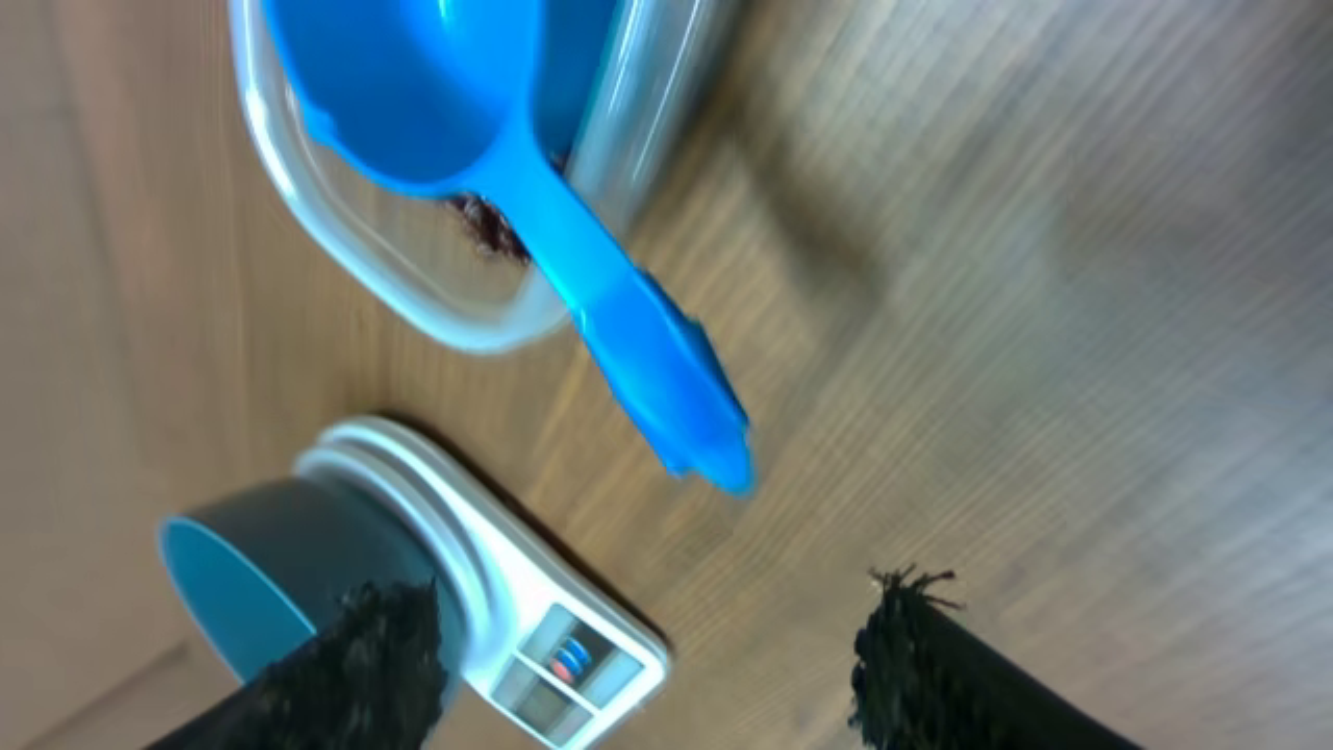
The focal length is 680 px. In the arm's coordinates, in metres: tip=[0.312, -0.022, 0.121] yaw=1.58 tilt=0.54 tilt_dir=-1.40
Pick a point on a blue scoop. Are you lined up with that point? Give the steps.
Blue scoop: at (419, 73)
Going straight down, the gripper lands at: (895, 302)
Error right in the picture: about -0.129 m
Error up in the picture: about 0.057 m
Picture right, in the arm's axes = (cos(yaw), sin(yaw)) = (cos(1.58), sin(1.58)) = (-0.009, 1.000)
Picture up, in the arm's axes = (-sin(yaw), cos(yaw)) = (-1.000, -0.009)
Move = error right * picture right + error up * picture up = -0.129 * (-0.009, 1.000) + 0.057 * (-1.000, -0.009) = (-0.056, -0.130) m
New position = tip + move = (0.312, -0.022) + (-0.056, -0.130) = (0.256, -0.152) m
Distance to move = sqrt((-0.056)^2 + (-0.130)^2) = 0.142 m
Lined up (within 0.02 m)? 0.142 >= 0.02, so no
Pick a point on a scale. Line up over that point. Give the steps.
Scale: at (567, 663)
Going straight down, the gripper lands at: (895, 302)
Error right in the picture: about -0.119 m
Error up in the picture: about -0.215 m
Picture right, in the arm's axes = (cos(yaw), sin(yaw)) = (cos(1.58), sin(1.58)) = (-0.009, 1.000)
Picture up, in the arm's axes = (-sin(yaw), cos(yaw)) = (-1.000, -0.009)
Move = error right * picture right + error up * picture up = -0.119 * (-0.009, 1.000) + (-0.215) * (-1.000, -0.009) = (0.216, -0.117) m
New position = tip + move = (0.312, -0.022) + (0.216, -0.117) = (0.528, -0.139) m
Distance to move = sqrt(0.216^2 + (-0.117)^2) = 0.246 m
Lined up to begin with (within 0.02 m)? 0.246 >= 0.02, so no
